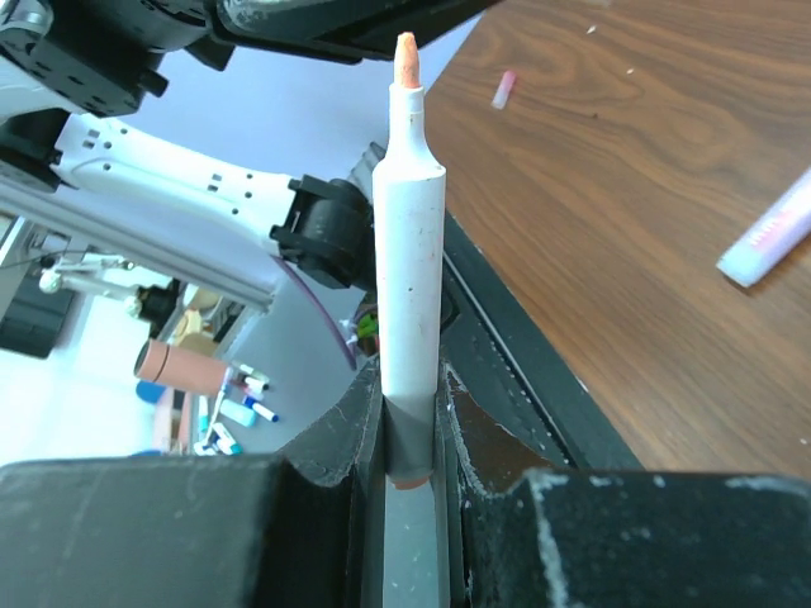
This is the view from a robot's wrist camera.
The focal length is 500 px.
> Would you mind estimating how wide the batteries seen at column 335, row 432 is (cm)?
The camera can't see the batteries from here.
> the depth at the thin white pen seen at column 408, row 242 (cm)?
9.2 cm or so.
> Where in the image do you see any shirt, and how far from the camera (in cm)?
I can't tell, because I don't see any shirt.
